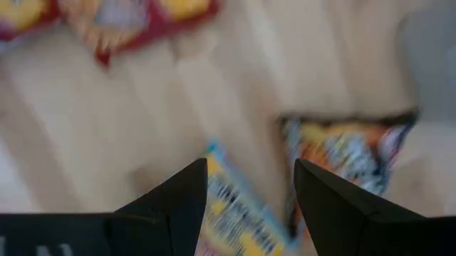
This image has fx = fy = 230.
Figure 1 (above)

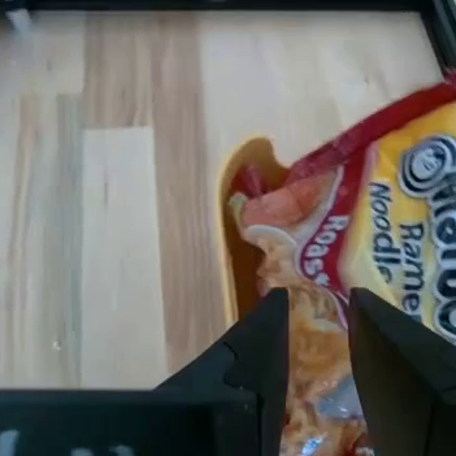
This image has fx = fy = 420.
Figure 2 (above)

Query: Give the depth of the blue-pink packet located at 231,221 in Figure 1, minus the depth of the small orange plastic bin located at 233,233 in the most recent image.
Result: 3.0 centimetres.
